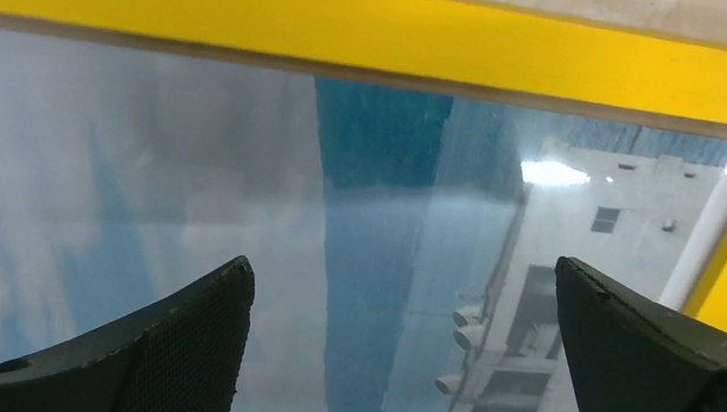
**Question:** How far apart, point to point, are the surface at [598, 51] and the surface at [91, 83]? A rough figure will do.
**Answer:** 150 mm

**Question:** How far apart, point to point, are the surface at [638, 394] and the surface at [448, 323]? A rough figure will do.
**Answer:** 115 mm

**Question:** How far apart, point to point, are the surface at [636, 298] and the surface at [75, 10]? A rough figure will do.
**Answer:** 163 mm

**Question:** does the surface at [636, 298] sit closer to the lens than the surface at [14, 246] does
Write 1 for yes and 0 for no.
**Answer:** 1

